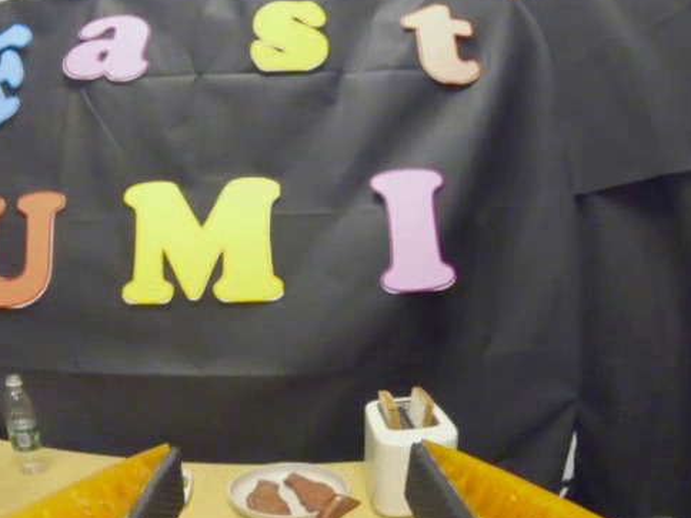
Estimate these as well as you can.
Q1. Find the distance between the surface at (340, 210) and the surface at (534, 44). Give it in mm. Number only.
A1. 839

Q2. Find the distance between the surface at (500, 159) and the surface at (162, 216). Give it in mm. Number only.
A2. 832

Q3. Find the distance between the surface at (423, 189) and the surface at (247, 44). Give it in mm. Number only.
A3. 614

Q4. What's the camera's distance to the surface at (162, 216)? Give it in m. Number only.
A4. 0.973

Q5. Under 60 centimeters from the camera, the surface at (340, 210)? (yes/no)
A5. No.

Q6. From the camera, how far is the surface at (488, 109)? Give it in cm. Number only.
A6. 107.6

